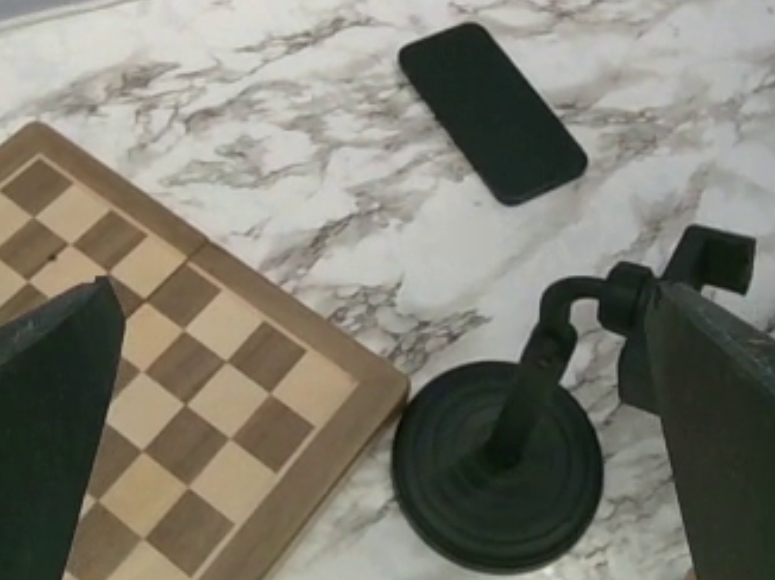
the stand at x=498, y=467 axial distance ahead of gripper: 117mm
the stand at x=498, y=467 left-right offset from the jaws: right 45mm
